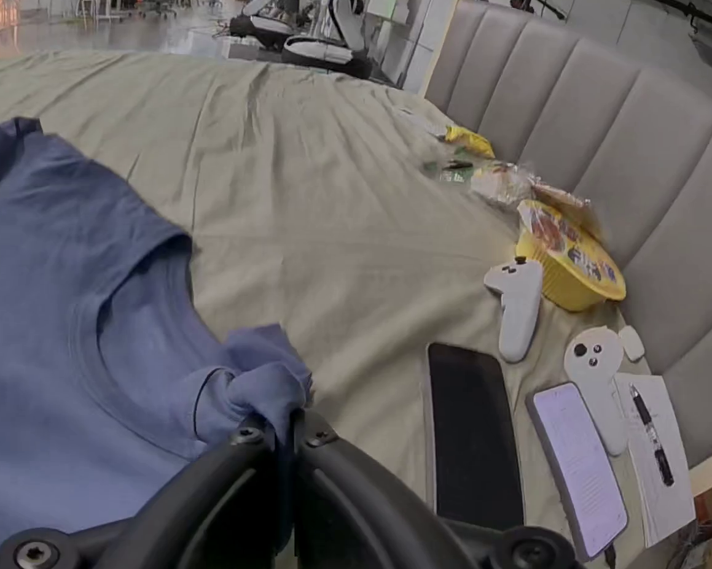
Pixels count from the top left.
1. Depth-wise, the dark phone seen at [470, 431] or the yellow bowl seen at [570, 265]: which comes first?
The dark phone.
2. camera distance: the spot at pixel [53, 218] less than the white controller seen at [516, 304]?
Yes.
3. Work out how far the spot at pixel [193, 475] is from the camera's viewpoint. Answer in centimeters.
About 6.7 cm.
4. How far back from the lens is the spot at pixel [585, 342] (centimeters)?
About 32.5 cm.
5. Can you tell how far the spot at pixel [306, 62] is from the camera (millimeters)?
About 2290 mm.
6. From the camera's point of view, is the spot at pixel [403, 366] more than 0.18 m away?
Yes.
